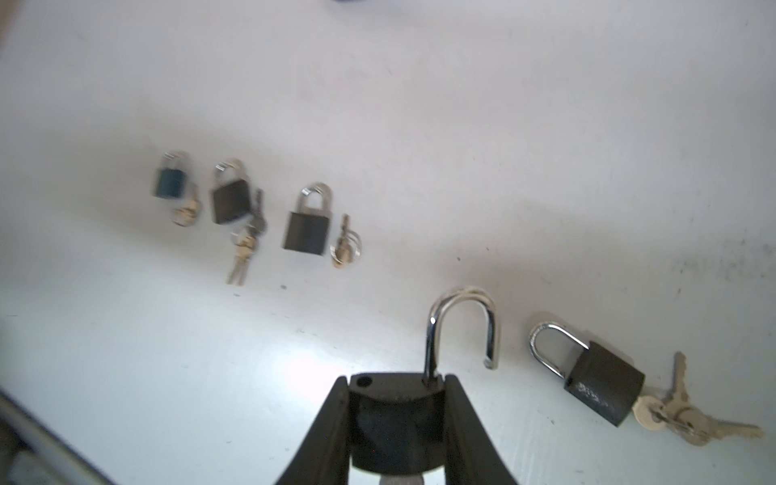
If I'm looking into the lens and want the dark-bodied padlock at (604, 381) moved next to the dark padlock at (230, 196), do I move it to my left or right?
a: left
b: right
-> b: right
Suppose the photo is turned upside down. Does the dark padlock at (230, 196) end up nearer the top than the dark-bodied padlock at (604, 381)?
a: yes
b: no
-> b: no
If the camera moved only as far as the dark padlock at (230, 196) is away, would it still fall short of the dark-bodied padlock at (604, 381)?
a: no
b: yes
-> a: no
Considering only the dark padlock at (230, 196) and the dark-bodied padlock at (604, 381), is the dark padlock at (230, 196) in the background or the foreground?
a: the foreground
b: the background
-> b: the background
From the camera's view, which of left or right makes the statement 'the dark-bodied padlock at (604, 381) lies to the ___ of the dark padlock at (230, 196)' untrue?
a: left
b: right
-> a: left
